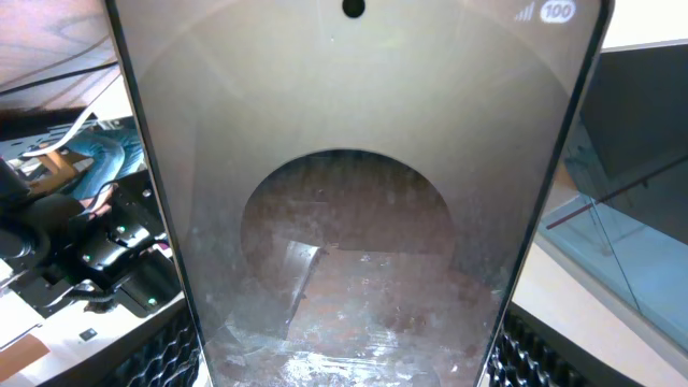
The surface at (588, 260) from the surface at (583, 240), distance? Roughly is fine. About 87 mm, straight-line.
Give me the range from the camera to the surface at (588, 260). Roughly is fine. Close to 1418 mm.
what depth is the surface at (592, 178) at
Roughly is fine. 947 mm.
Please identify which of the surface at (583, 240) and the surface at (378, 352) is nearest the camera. I'd say the surface at (378, 352).
